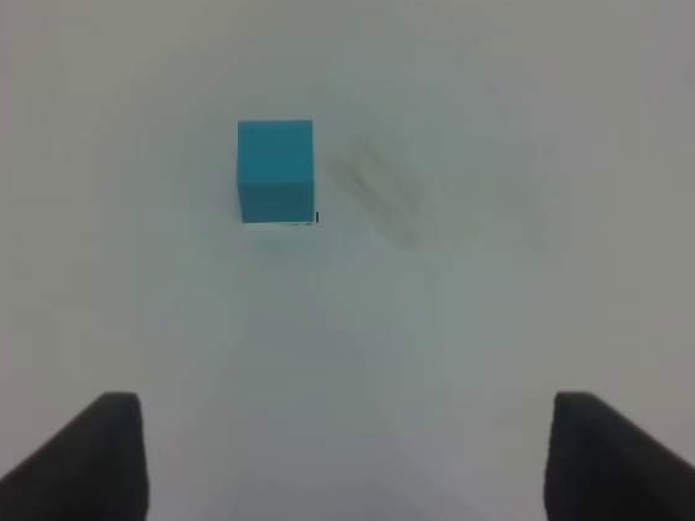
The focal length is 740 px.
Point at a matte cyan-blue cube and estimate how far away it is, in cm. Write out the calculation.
Position in the image: (275, 169)
Endpoints: (277, 120), (277, 223)
Apparent span = 223 − 120 = 103 px
True span ≈ 5.6 cm
Depth = focal length × true span / apparent span = 740 × 5.6 / 103 = 40.2 cm
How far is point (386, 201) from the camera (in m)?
0.415
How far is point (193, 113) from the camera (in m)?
0.452
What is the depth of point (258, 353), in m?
0.368
